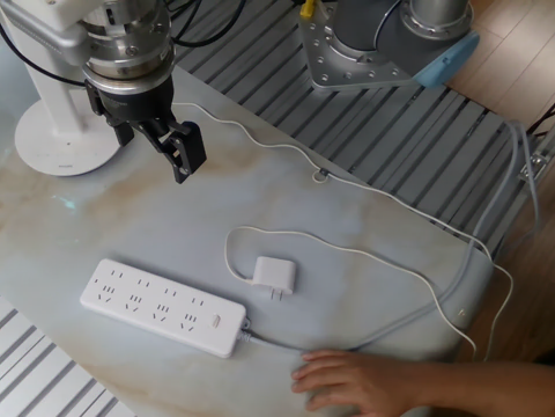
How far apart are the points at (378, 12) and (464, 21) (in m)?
0.148
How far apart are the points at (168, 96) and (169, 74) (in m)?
0.023
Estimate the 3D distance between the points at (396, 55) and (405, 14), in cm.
7.7
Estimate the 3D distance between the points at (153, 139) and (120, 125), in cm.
8.4
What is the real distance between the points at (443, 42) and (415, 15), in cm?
6.0
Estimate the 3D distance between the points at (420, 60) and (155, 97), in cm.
53.0
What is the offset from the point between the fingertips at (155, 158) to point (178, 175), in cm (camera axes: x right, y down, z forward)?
3.3, 2.3, -3.5
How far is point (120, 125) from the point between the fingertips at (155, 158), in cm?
5.5
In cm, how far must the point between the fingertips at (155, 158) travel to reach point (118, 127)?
5.6
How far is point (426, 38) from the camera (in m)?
0.834
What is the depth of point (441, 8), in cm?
78.5
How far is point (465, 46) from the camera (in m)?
0.844
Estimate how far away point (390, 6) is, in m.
0.893
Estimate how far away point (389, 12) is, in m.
0.893
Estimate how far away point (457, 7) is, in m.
0.781
